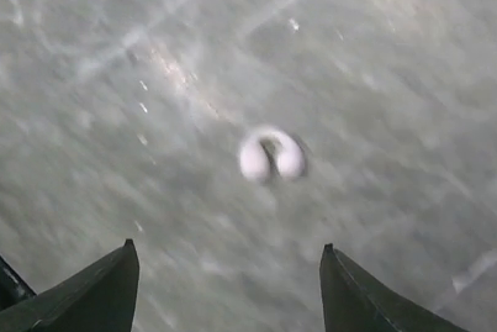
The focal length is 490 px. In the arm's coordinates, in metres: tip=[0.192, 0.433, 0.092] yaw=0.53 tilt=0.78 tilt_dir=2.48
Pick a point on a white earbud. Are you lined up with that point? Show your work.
White earbud: at (289, 154)
Where the gripper would land if it went straight down: (293, 213)
Offset right in the picture: about 0.000 m
Offset up in the picture: about 0.027 m
Picture right, in the arm's axes = (cos(yaw), sin(yaw)) = (cos(0.53), sin(0.53)) = (0.863, 0.506)
Picture up, in the arm's axes = (-sin(yaw), cos(yaw)) = (-0.506, 0.863)
Move = offset right * picture right + offset up * picture up = 0.000 * (0.863, 0.506) + 0.027 * (-0.506, 0.863) = (-0.014, 0.023) m
Goal = tip + move = (0.192, 0.433) + (-0.014, 0.023) = (0.178, 0.456) m
Distance to move = sqrt((-0.014)^2 + 0.023^2) = 0.027 m
Lined up (within 0.02 m)? 0.027 >= 0.02, so no
